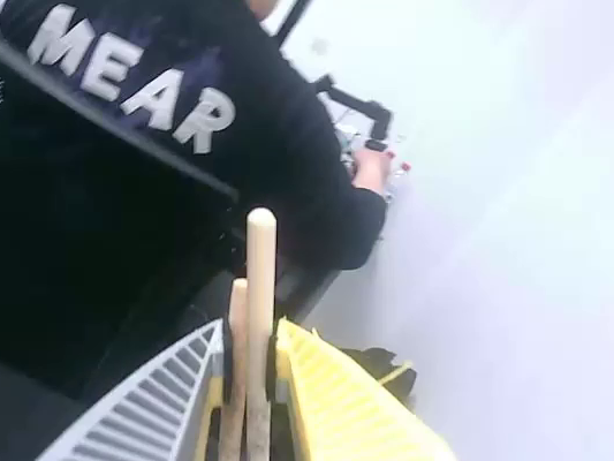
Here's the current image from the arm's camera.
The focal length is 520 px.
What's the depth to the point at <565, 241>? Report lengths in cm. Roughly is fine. approximately 89 centimetres
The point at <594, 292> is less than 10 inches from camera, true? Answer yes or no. no
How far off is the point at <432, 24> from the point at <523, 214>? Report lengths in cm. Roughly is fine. approximately 95 centimetres
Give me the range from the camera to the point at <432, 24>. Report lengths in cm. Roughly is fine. approximately 173 centimetres
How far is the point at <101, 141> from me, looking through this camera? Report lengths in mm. approximately 604 millimetres
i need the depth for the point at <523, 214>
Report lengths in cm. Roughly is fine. approximately 103 centimetres
